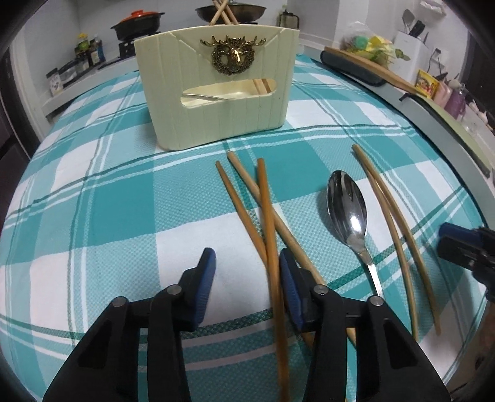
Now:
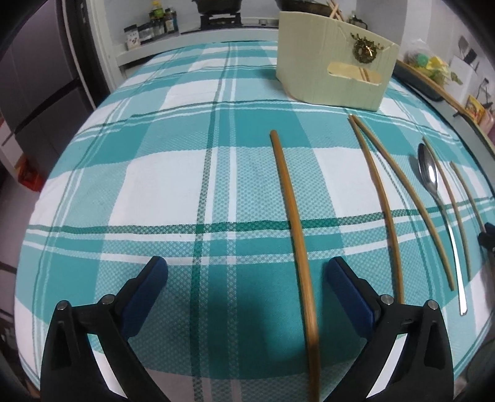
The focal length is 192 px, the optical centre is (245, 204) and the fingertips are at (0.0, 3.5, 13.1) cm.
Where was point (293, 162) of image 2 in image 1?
[130, 261]
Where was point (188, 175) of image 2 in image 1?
[59, 283]
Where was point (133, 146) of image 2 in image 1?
[32, 245]
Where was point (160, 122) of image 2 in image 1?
[47, 212]
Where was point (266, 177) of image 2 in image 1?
[106, 286]
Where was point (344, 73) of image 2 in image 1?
[217, 94]
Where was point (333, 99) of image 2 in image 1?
[207, 134]
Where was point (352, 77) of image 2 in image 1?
[226, 98]
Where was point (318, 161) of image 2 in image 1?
[157, 254]
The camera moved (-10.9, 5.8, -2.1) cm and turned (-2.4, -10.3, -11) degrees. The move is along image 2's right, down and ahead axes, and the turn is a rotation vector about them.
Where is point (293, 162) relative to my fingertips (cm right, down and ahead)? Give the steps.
Same point in image 1: (130, 261)
Lens distortion: too large to triangulate
Depth ≈ 15.5 cm
Right of the camera ≈ 4.0 cm
Down from the camera ≈ -3.6 cm
From the fingertips = (right, down, depth) − fingertips = (4.0, -3.6, 15.5) − (0.0, 3.5, 13.1) = (4.0, -7.1, 2.4) cm
Between the fingers? no
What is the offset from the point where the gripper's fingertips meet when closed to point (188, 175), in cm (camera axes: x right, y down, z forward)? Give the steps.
Same point in image 1: (59, 283)
Lens distortion: too large to triangulate
Depth ≈ 14.8 cm
Right of the camera ≈ -4.6 cm
Down from the camera ≈ -2.3 cm
From the fingertips = (right, down, depth) − fingertips = (-4.6, -2.3, 14.8) − (0.0, 3.5, 13.1) = (-4.6, -5.8, 1.7) cm
Between the fingers? no
